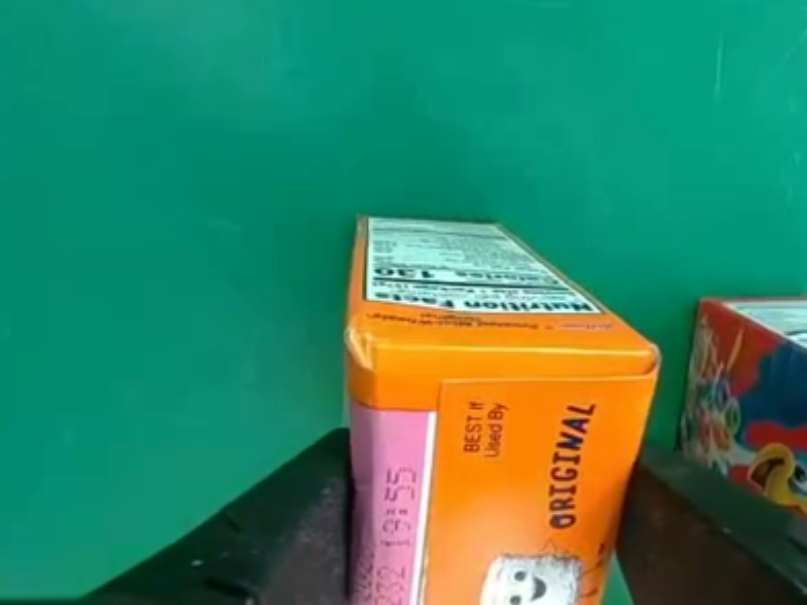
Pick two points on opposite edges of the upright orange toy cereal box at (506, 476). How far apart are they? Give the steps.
Physical size: about 3.8 cm
Edges: (352, 470), (626, 482)
Size in the image = sqrt((626 - 352)^2 + (482 - 470)^2) = 274 px
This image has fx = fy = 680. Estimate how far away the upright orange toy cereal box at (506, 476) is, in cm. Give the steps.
Distance = focal length * physical size / size in the image = 680 * 3.8 / 274 = 9.4 cm
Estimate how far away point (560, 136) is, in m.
0.20
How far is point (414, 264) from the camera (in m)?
0.13
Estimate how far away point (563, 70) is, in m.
0.19
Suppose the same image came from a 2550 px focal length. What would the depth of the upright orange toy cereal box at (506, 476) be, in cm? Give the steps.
Distance = focal length * physical size / size in the image = 2550 * 3.8 / 274 = 35.4 cm
